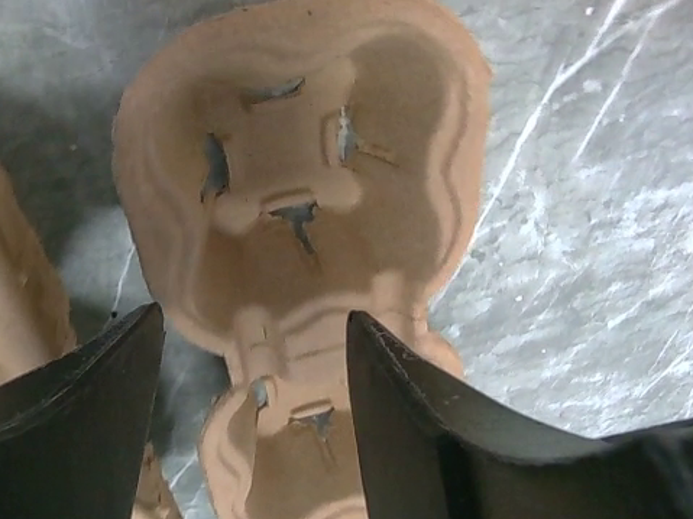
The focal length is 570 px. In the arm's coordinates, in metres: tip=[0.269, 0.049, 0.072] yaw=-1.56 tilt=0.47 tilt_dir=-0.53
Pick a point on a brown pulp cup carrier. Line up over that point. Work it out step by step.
Brown pulp cup carrier: pixel (298, 153)
Going straight down, the gripper lands at: (224, 243)
Offset right in the picture ≈ 0.029 m
Offset up in the picture ≈ 0.024 m
Picture right, in the arm's axes = (cos(yaw), sin(yaw)) = (cos(-1.56), sin(-1.56)) = (0.011, -1.000)
Picture up, in the arm's axes = (-sin(yaw), cos(yaw)) = (1.000, 0.011)
Move = offset right × picture right + offset up × picture up = 0.029 × (0.011, -1.000) + 0.024 × (1.000, 0.011) = (0.024, -0.029) m
Target = tip + move = (0.269, 0.049) + (0.024, -0.029) = (0.293, 0.020) m
Distance to move = √(0.024² + (-0.029)²) = 0.038 m
Lined up to begin with (within 0.02 m)? 0.038 ≥ 0.02, so no
